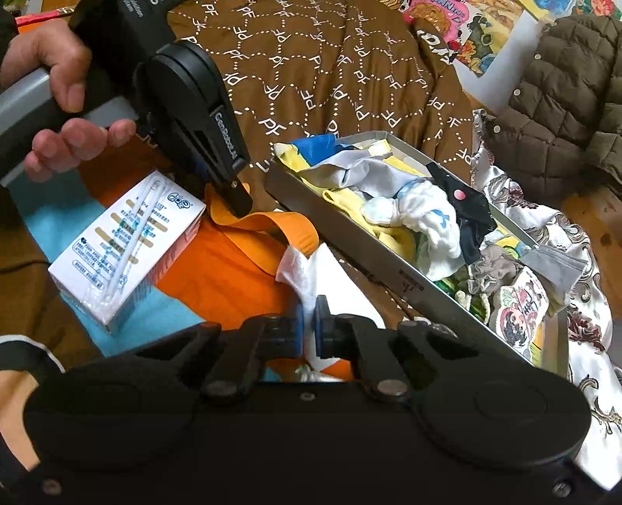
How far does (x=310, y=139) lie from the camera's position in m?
0.328

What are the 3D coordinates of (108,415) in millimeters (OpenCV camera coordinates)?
(-42, 34, 39)

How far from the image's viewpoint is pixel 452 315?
0.773 ft

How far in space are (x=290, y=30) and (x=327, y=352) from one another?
0.570 m

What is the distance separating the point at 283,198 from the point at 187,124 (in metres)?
0.155

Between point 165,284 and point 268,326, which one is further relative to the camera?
point 165,284

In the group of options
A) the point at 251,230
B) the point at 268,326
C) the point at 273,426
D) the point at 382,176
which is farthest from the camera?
the point at 382,176

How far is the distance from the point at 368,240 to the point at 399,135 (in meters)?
0.321

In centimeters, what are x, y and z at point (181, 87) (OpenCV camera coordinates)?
(-7.4, -8.6, 12.6)

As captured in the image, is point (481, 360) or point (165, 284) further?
point (165, 284)

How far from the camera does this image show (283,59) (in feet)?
1.332

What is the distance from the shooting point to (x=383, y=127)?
486 millimetres

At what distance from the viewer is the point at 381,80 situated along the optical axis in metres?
0.490

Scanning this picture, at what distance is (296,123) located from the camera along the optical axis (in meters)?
0.375

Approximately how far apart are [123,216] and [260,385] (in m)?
0.150

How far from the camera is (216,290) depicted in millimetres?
184

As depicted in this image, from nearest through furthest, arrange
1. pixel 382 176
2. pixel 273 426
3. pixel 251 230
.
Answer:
1. pixel 273 426
2. pixel 251 230
3. pixel 382 176

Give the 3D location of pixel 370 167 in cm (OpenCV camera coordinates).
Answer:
(5.6, -8.6, 29.8)

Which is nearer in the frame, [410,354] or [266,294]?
[410,354]

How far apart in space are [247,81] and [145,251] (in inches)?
12.26

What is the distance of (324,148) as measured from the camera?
13.82 inches

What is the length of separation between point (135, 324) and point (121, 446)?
13.2cm

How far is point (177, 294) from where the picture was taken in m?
0.169
